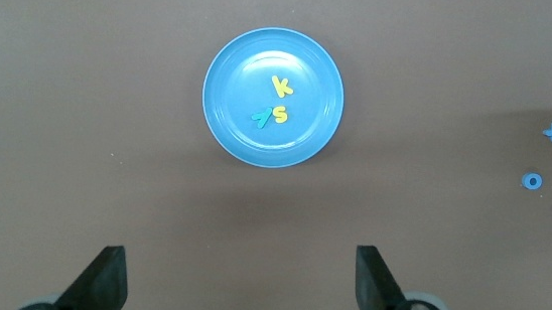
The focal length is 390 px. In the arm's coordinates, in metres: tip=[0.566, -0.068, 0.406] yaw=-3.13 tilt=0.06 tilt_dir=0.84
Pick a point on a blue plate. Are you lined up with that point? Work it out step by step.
Blue plate: pixel (274, 93)
Going straight down, the gripper lands at: (271, 113)
Offset right in the image ≈ 0.004 m
Offset up in the image ≈ 0.029 m
Image right, in the arm's axes = (cos(yaw), sin(yaw)) = (cos(-3.13), sin(-3.13)) = (-1.000, -0.012)
Image up, in the arm's axes = (-sin(yaw), cos(yaw)) = (0.012, -1.000)
Move = offset right × image right + offset up × image up = 0.004 × (-1.000, -0.012) + 0.029 × (0.012, -1.000) = (-0.004, -0.029) m
Target = tip + move = (0.566, -0.068) + (-0.004, -0.029) = (0.562, -0.097) m
Length of the move = √((-0.004)² + (-0.029)²) = 0.029 m
Lined up (within 0.02 m)? 0.029 ≥ 0.02, so no
